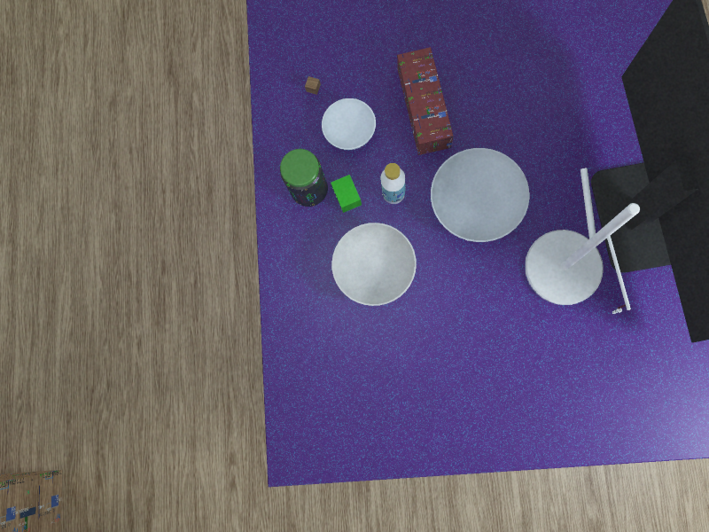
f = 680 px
From the lens, point (x=240, y=195) is about 2.3 m away.
In this image, the depth of the jar at (x=304, y=177) is roughly 1.3 m.
The z-distance from the camera to the box at (x=424, y=101) is 1.4 m.
